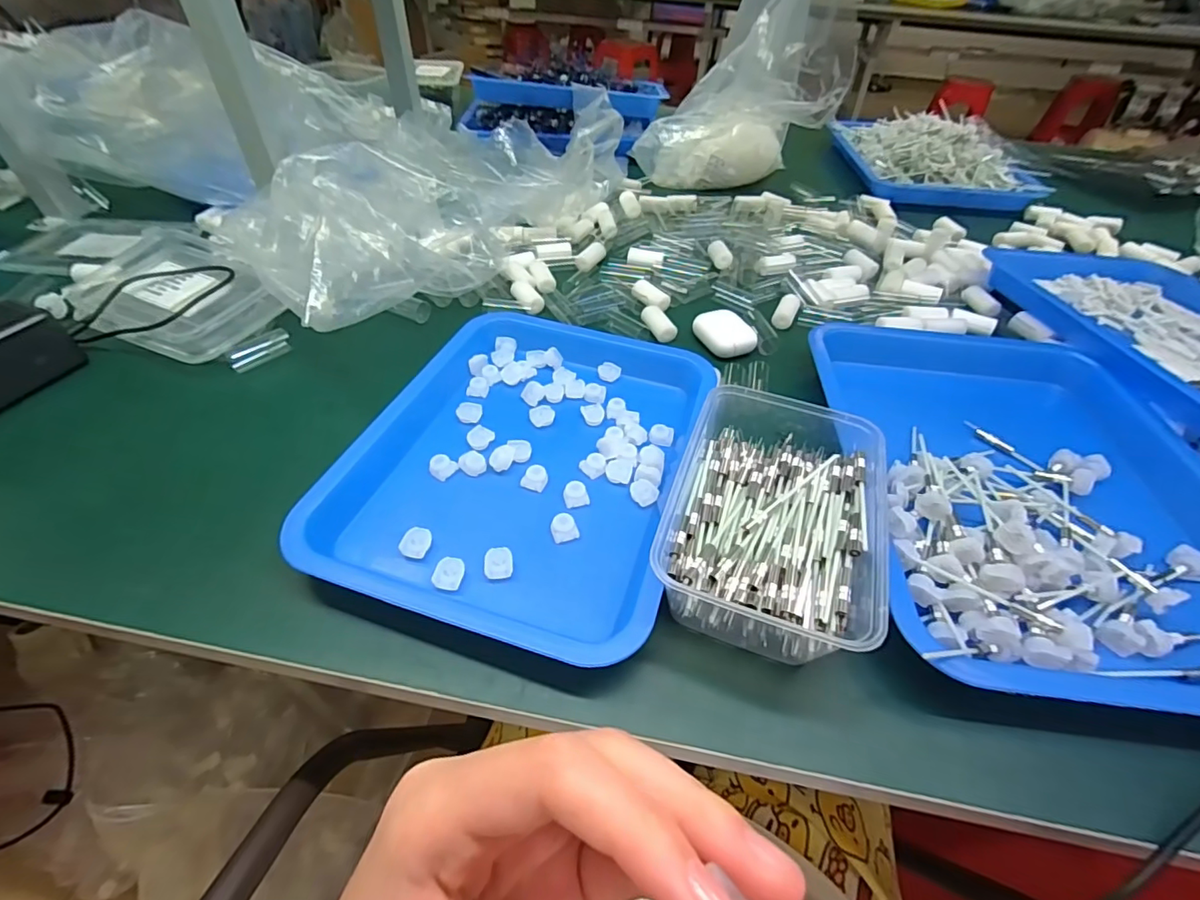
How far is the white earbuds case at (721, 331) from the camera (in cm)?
49.4
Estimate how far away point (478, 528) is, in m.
0.368
